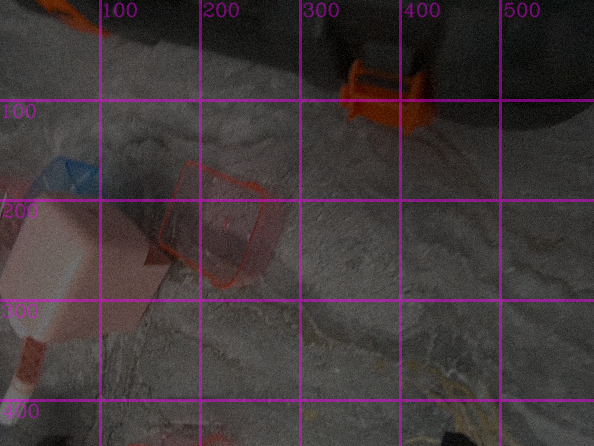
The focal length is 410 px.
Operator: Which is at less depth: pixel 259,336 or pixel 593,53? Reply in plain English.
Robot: The nearer one is pixel 593,53.
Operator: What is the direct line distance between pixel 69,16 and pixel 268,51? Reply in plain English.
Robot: They're about 16.7 centimetres apart.
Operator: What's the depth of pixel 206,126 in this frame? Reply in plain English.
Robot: Approximately 26.9 centimetres.
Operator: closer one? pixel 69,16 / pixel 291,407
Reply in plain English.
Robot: Pixel 291,407 is closest.
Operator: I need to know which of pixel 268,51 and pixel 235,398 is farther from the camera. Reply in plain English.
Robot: That's pixel 235,398.
